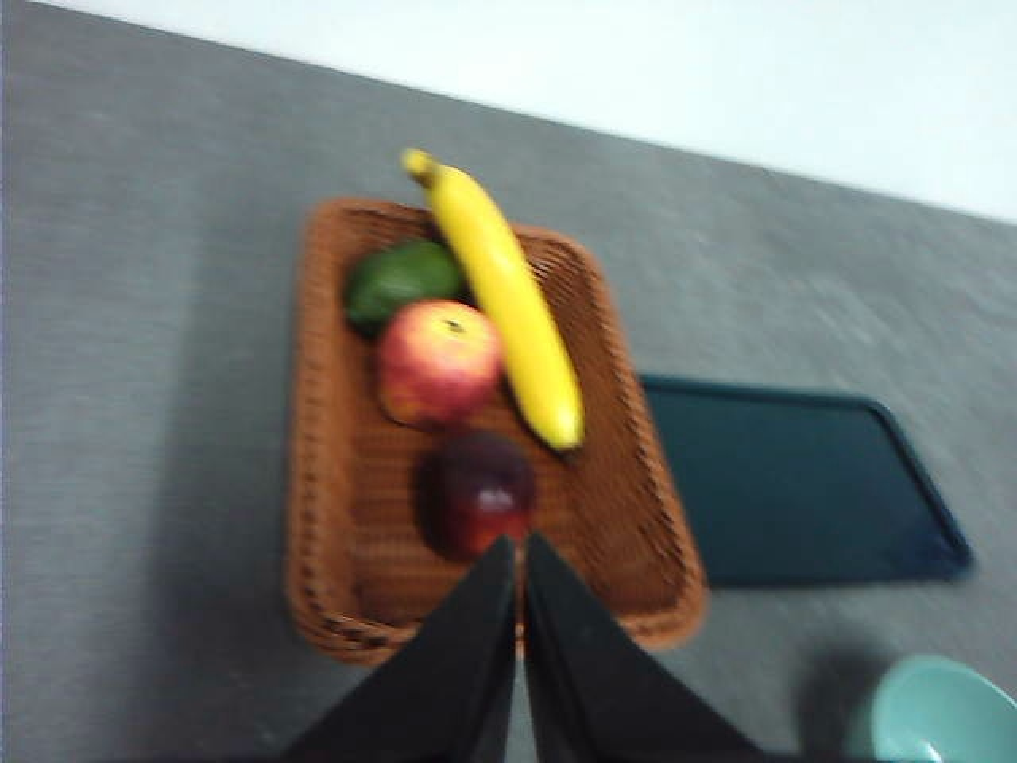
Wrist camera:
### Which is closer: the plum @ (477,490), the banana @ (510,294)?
plum

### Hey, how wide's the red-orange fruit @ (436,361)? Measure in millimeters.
68

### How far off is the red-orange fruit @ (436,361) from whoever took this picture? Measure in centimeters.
37.7

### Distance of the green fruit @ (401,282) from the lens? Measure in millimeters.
425

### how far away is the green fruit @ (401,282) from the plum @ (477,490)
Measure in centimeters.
14.7

